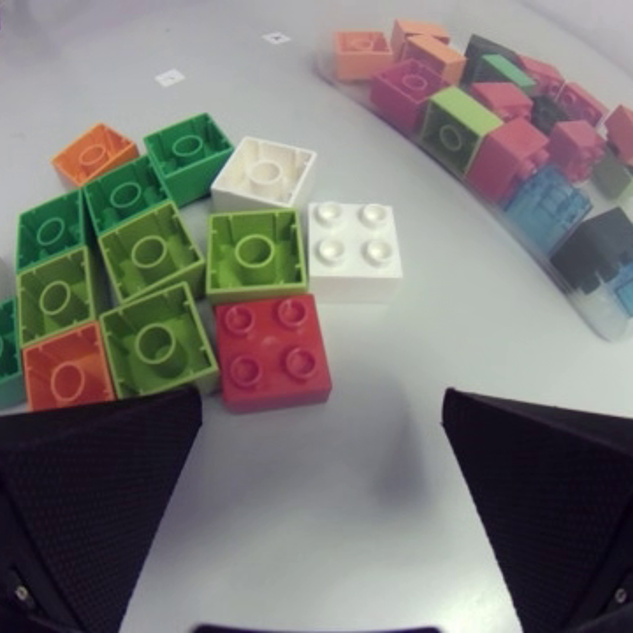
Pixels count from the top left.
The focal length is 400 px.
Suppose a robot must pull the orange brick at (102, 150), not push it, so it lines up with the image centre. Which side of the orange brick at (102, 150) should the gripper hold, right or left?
Right

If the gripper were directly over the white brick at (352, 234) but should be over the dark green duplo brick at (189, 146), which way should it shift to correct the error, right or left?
Left

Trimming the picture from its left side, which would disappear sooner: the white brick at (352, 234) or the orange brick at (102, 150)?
The orange brick

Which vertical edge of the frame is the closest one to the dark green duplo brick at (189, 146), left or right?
Left

